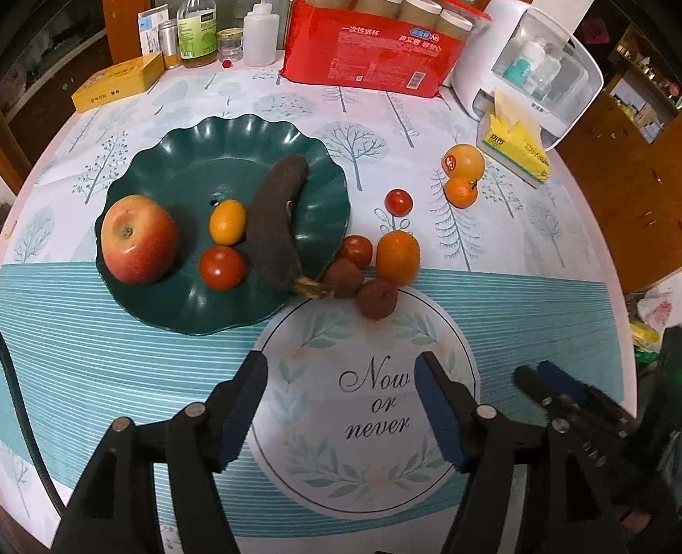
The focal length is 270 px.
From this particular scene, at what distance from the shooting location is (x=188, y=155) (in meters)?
0.245

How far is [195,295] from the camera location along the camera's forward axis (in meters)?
0.195

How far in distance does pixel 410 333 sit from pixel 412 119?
0.332 metres

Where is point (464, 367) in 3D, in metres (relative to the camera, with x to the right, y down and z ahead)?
(0.114, 0.082, 0.223)

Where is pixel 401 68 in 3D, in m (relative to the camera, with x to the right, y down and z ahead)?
(0.099, -0.339, 0.343)

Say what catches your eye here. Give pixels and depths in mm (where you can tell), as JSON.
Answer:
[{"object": "white appliance", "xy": [527, 61]}, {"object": "dark overripe banana", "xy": [275, 221], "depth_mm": 200}, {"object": "red apple", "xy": [139, 239], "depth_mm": 153}, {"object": "small tomato", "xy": [398, 202], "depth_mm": 257}, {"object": "yellow tissue box", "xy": [515, 148], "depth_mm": 340}, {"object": "yellow tin", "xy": [117, 81]}]

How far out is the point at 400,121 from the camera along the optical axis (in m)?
0.358

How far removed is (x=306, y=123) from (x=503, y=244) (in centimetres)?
29.1

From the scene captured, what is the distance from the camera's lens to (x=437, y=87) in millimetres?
397

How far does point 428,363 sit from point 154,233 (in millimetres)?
190

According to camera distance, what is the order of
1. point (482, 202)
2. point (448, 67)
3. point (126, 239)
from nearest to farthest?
point (126, 239)
point (482, 202)
point (448, 67)

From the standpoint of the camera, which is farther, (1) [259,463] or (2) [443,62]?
(2) [443,62]

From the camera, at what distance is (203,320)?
6.95 inches

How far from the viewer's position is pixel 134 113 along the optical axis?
277 mm

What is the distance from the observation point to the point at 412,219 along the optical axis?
0.910 ft

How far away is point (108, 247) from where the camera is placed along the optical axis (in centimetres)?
14.5

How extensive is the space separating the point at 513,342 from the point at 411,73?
0.429 meters

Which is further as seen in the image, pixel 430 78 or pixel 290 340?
pixel 430 78
